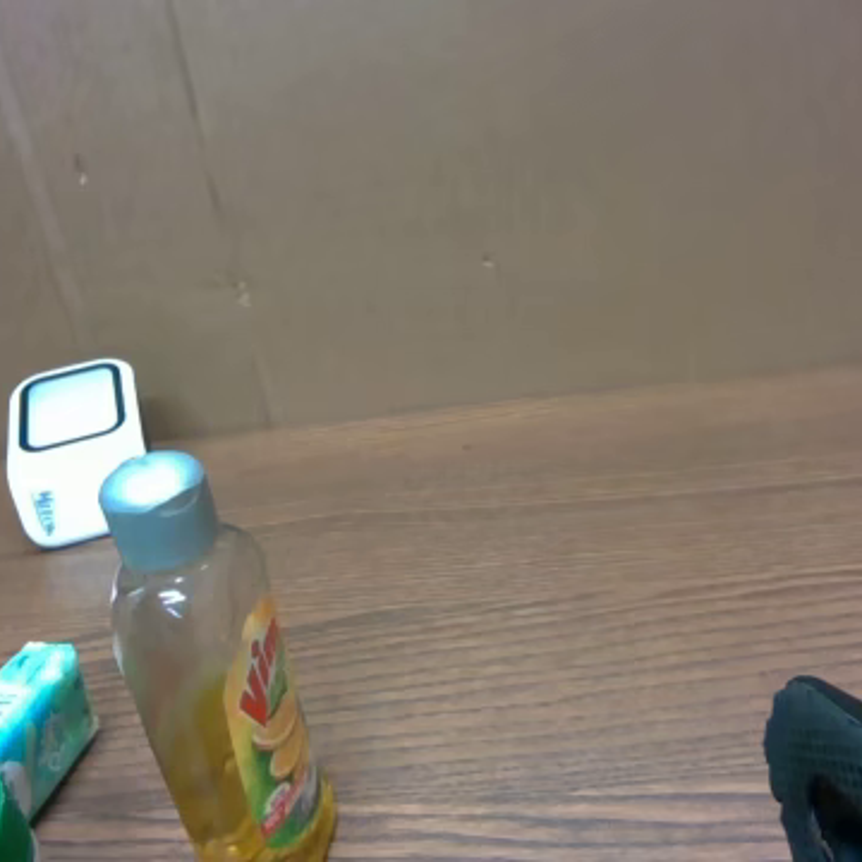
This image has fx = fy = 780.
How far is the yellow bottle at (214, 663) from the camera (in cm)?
23.7
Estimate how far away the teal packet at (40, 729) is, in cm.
33.3
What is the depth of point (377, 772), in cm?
31.8
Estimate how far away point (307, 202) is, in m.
0.582
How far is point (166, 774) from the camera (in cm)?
25.5
